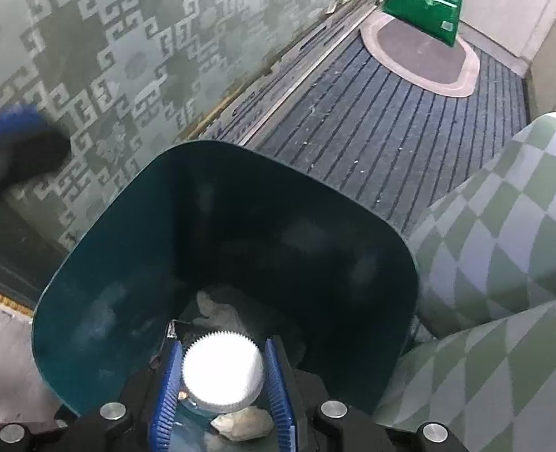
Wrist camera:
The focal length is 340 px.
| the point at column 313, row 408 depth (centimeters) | 8.0 |
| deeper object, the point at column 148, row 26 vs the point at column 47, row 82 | point at column 148, row 26 |
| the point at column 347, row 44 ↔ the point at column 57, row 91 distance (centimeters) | 80.8 |
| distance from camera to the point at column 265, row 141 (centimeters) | 63.1 |
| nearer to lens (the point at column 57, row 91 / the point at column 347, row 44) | point at column 57, row 91 |
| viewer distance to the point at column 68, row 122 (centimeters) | 23.8 |
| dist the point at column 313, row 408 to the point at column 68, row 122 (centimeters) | 27.8 |
